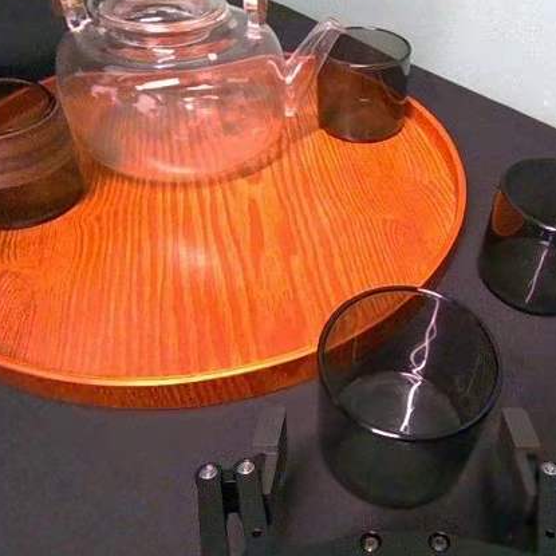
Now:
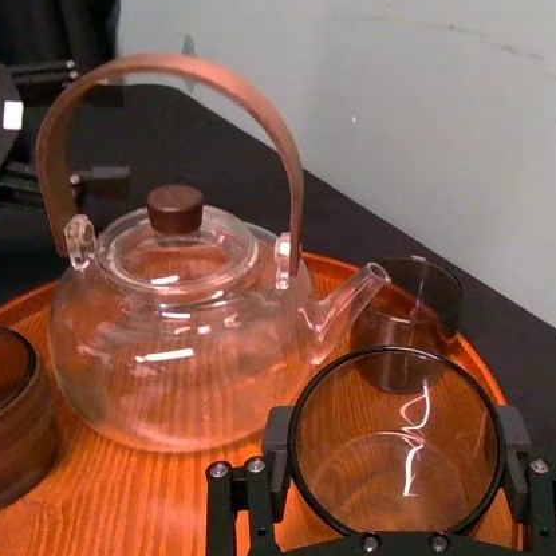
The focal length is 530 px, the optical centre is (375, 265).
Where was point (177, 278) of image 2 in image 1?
[162, 23]
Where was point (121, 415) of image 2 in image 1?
[131, 149]
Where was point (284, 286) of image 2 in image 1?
[255, 35]
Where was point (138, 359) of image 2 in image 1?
[139, 93]
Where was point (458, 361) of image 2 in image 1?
[414, 120]
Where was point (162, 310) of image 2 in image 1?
[153, 50]
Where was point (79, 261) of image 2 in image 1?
[75, 24]
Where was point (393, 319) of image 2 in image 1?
[350, 66]
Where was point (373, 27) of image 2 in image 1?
out of view
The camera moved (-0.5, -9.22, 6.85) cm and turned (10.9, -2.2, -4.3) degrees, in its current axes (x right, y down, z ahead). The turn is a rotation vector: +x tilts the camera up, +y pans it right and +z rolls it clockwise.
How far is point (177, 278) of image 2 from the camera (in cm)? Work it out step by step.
Match in image 1: (162, 23)
Lens distortion: small
With the camera's turn undone = (162, 23) rotated by (-10.9, 2.2, 4.3) degrees = (212, 126)
Disparity in y = 126 − 278 = -152 px
Pixels from centre = 126 − 265 = -139 px
Depth = (focal length × move down − pixels from centre × move ahead) / disparity = (530 × (-9.22) − (-139) × 6.85) / (-152) = (-4886.6 − (-952.15)) / (-152) = -3934.45 / (-152) = 25.9 cm
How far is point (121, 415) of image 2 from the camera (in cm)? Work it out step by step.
Match in image 1: (131, 149)
Lens distortion: small
With the camera's turn undone = (131, 149) rotated by (-10.9, 2.2, 4.3) degrees = (166, 236)
Disparity in y = 236 − 415 = -179 px
Pixels from centre = 236 − 265 = -29 px
Depth = (focal length × move down − pixels from centre × move ahead) / disparity = (530 × (-9.22) − (-29) × 6.85) / (-179) = (-4886.6 − (-198.65)) / (-179) = -4687.95 / (-179) = 26.2 cm
